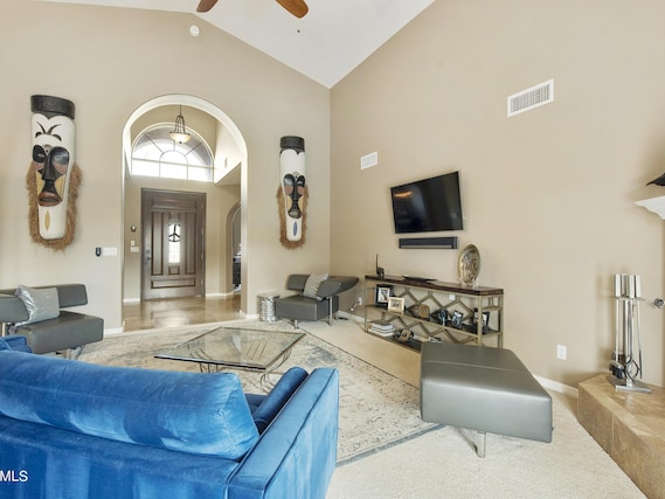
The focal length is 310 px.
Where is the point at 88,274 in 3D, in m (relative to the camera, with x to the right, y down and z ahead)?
(-3.17, 0.32, 3.91)

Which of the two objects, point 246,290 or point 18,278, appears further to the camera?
point 246,290

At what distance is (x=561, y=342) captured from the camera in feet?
8.87

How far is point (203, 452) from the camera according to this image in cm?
80

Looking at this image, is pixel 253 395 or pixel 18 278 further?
pixel 18 278

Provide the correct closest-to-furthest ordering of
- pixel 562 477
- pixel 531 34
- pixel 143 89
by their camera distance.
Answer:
1. pixel 562 477
2. pixel 531 34
3. pixel 143 89

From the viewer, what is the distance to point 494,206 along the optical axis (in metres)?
3.19

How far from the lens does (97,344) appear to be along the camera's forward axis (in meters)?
3.63

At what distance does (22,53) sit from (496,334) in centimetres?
623

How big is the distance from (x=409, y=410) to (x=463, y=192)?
7.63 feet

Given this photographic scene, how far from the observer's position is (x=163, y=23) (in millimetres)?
4401

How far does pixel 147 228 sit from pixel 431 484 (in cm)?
706

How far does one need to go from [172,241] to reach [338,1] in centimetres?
562

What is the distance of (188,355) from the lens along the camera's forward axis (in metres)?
2.17

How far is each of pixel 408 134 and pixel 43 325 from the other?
4.58 metres

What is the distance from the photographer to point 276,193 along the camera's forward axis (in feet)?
17.3

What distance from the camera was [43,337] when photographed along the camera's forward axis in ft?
9.08

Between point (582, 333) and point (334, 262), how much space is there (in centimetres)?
366

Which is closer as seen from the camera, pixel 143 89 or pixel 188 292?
pixel 143 89

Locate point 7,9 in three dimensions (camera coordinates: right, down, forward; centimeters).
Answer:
(-390, -287, 358)

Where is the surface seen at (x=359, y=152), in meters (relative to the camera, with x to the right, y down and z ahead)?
(0.42, -1.57, 5.11)

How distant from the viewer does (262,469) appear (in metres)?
0.76

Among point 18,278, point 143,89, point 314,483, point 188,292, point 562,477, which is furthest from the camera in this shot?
point 188,292
